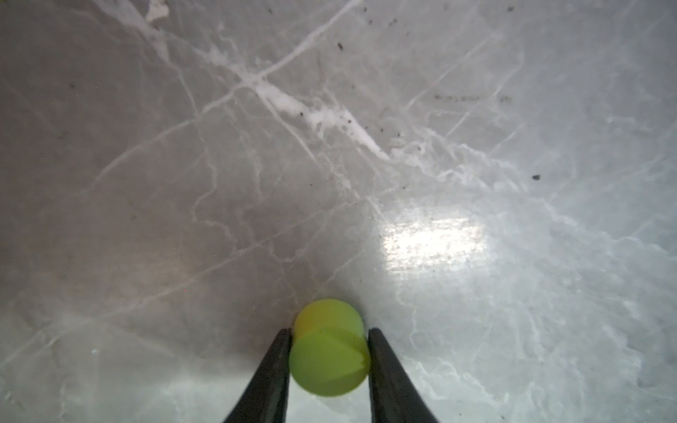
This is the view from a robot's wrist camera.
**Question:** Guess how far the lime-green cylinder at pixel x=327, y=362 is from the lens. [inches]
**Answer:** 3.2 in

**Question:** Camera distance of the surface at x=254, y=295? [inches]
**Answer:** 3.8 in

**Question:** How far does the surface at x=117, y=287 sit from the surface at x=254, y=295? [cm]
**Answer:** 5.4 cm

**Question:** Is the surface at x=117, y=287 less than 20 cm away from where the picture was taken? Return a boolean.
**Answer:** true

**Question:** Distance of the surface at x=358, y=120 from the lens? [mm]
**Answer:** 83 mm

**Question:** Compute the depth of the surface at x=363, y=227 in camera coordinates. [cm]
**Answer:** 9.2 cm

